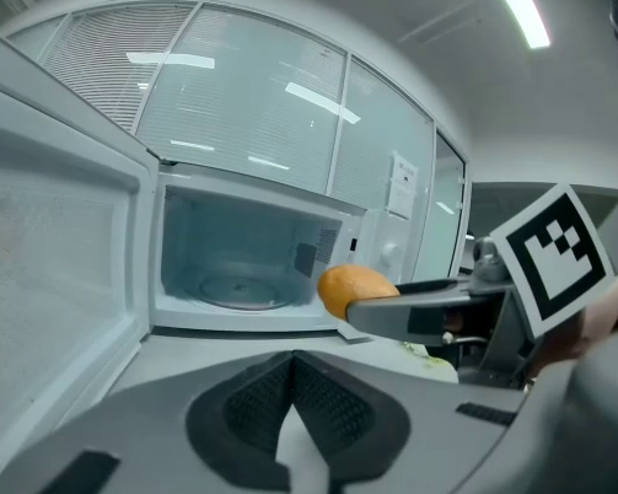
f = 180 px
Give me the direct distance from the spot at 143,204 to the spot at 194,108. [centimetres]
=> 92.2 centimetres or so.
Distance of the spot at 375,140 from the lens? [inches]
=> I'd say 47.9 inches.
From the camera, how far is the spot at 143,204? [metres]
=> Its depth is about 0.162 metres.
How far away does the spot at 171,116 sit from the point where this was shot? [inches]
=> It's roughly 26.2 inches from the lens.
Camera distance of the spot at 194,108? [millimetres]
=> I'd estimate 710 millimetres.
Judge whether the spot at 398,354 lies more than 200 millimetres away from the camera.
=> yes
